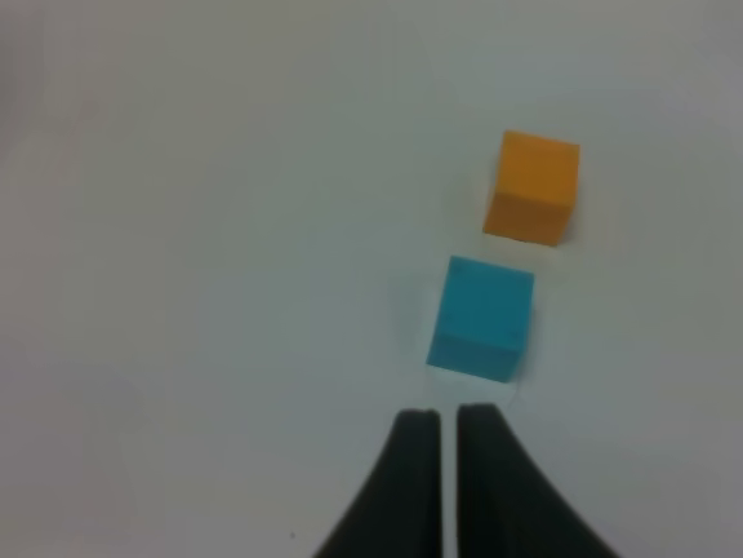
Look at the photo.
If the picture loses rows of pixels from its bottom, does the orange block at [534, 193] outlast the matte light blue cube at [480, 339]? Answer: Yes
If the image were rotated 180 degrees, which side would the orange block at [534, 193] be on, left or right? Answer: Left
